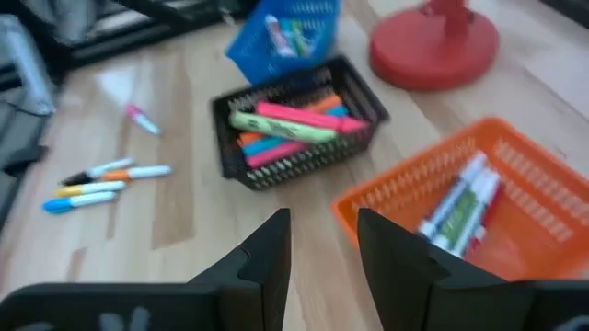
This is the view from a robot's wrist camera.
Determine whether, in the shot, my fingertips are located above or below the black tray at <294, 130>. below
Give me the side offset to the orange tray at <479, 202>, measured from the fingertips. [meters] 0.13 meters right
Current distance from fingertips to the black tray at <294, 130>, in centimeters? 19 centimeters
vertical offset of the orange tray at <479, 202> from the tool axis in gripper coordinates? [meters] 0.05 meters down
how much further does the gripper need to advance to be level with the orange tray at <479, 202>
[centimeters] 11 centimeters
